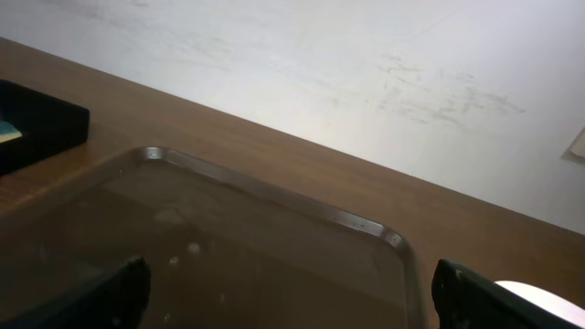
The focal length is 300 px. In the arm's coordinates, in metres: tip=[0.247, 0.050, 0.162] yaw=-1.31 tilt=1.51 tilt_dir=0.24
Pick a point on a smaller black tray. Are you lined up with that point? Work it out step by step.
Smaller black tray: at (49, 132)
Where the gripper would land if lowered straight down: below the image
Gap right in the image ~ -0.288 m
Gap up in the image ~ 0.284 m
Image right, in the arm's axes = (cos(yaw), sin(yaw)) = (cos(-1.31), sin(-1.31)) = (0.258, -0.966)
Image up, in the arm's axes = (-sin(yaw), cos(yaw)) = (0.966, 0.258)
Move = gap right * image right + gap up * image up = -0.288 * (0.258, -0.966) + 0.284 * (0.966, 0.258) = (0.200, 0.351) m
New position = tip + move = (0.247, 0.050) + (0.200, 0.351) = (0.447, 0.401) m
Length of the move = sqrt(0.200**2 + 0.351**2) = 0.404 m
Lined up (within 0.02 m)? 0.404 >= 0.02, so no
